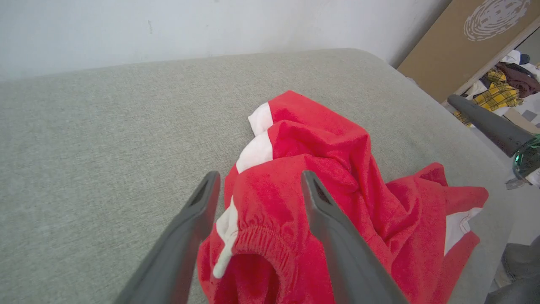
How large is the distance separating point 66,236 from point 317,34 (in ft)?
2.089

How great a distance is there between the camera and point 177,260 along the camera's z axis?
60mm

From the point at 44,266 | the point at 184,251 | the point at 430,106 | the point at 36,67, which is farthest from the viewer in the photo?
the point at 430,106

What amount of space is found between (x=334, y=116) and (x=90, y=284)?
0.787 ft

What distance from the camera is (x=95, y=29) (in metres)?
0.327

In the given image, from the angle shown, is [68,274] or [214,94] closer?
[68,274]

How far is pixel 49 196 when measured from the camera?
0.142 meters

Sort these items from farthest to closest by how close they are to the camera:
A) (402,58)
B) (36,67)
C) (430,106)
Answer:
1. (402,58)
2. (430,106)
3. (36,67)

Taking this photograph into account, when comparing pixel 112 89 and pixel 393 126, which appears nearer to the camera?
pixel 112 89

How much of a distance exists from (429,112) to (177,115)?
473mm

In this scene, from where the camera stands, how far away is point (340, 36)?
619 millimetres

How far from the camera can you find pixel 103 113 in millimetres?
199

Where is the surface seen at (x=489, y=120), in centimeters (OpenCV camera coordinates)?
(22.2, -2.9, 19.7)

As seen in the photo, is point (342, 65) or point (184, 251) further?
point (342, 65)

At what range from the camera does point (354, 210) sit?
0.195 m

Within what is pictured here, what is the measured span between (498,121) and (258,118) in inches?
9.53

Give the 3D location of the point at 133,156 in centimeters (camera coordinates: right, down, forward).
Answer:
(-11.5, 0.6, 17.8)

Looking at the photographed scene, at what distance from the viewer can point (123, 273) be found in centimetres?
12.9

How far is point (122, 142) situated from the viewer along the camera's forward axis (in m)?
0.183

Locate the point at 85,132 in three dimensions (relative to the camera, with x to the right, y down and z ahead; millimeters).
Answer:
(-162, -15, 181)

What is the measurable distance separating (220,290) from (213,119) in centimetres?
16.1

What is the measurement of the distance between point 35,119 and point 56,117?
0.053ft

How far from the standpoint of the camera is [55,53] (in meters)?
0.323
